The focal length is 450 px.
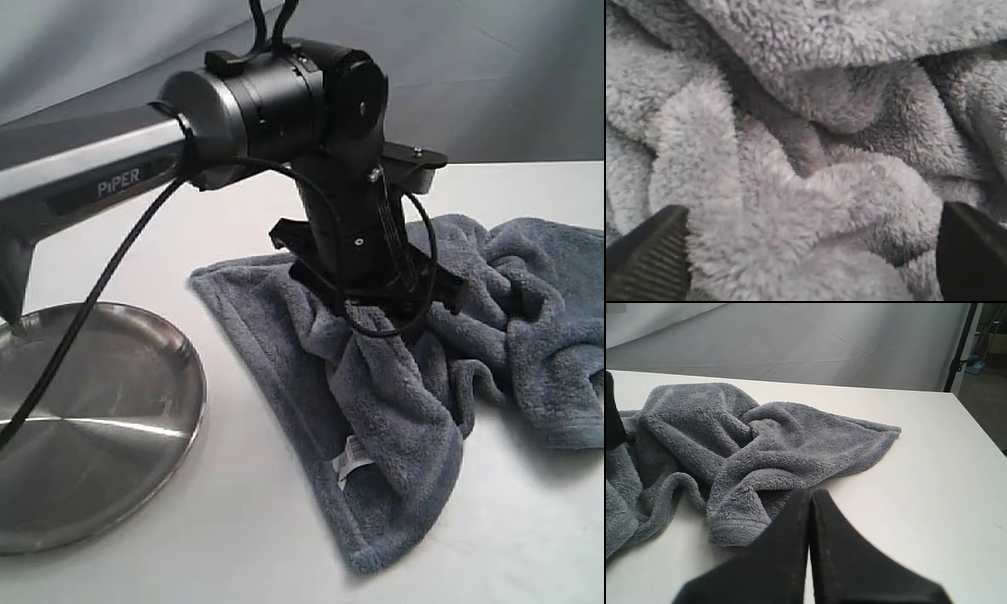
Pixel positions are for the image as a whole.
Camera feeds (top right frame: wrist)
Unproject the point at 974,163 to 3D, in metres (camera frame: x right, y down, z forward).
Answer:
(0.070, 0.005, 0.188)

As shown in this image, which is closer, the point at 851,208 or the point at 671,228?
the point at 671,228

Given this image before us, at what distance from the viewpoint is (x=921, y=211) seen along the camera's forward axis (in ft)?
0.550

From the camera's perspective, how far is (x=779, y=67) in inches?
4.81

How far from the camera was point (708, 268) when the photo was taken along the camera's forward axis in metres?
0.108

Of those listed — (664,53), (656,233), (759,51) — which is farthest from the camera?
(664,53)

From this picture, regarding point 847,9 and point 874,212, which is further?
point 874,212

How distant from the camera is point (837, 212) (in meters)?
0.128

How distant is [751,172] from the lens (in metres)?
0.127

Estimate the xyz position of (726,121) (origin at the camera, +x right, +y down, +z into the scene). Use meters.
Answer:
(-0.024, -0.009, 0.134)

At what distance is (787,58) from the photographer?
0.393 ft

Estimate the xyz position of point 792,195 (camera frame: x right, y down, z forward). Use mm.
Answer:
(-4, 12, 122)

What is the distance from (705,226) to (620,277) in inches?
1.27

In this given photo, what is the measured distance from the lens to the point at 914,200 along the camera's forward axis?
163 millimetres

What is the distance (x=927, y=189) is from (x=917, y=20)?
0.230ft

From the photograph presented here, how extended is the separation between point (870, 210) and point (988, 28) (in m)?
0.071

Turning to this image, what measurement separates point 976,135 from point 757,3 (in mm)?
108

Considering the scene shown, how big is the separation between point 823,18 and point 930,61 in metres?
0.079

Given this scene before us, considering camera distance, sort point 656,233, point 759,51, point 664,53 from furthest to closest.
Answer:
point 664,53 > point 759,51 > point 656,233

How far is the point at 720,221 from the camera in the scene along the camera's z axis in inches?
4.43

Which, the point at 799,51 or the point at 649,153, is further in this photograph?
the point at 649,153

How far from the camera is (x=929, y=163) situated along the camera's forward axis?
18.6cm

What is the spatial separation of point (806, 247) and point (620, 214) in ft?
0.253
